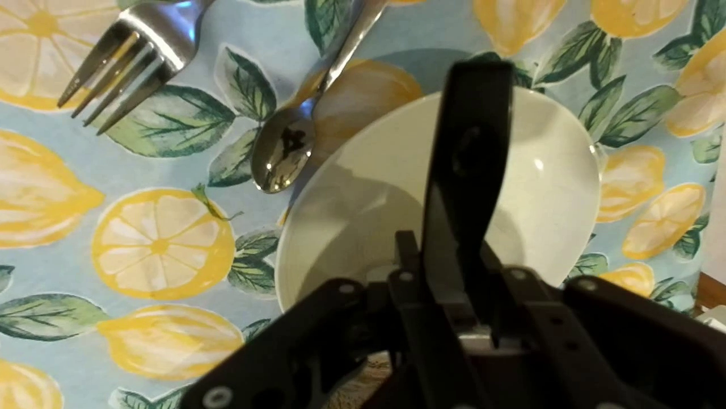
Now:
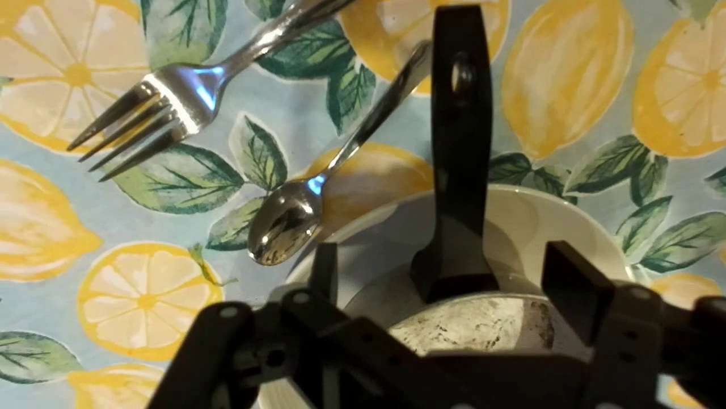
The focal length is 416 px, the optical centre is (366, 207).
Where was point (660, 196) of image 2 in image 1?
[615, 77]
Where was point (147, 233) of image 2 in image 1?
[148, 180]
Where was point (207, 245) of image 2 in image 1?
[209, 183]
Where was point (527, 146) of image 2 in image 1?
[498, 43]
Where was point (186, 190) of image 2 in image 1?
[179, 131]
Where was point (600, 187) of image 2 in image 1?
[564, 75]
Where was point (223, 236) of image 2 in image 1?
[223, 172]
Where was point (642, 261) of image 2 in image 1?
[601, 139]
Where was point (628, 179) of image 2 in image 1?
[588, 64]
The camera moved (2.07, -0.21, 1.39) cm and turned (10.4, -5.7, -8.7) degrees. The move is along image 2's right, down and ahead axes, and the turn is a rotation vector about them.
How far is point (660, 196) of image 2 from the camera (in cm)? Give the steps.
Same point in image 1: (615, 77)
Lens distortion: small
Without the rotation = (615, 77) rotated by (-10.4, 5.7, 8.7) degrees = (678, 193)
Disparity in x = 678 − 660 = 18 px
Pixels from centre = 678 − 366 = 312 px
Depth = (focal length × move right − pixels from centre × move ahead) / disparity = (416 × 2.07 − 312 × 1.39) / 18 = (861.12 − 433.68) / 18 = 427.44 / 18 = 23.7 cm
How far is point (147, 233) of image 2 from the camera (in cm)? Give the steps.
Same point in image 1: (148, 180)
Lens distortion: small
Without the rotation = (148, 180) rotated by (-10.4, 5.7, 8.7) degrees = (199, 227)
Disparity in x = 199 − 147 = 52 px
Pixels from centre = 199 − 366 = -167 px
Depth = (focal length × move right − pixels from centre × move ahead) / disparity = (416 × 2.07 − (-167) × 1.39) / 52 = (861.12 − (-232.13)) / 52 = 1093.25 / 52 = 21.0 cm
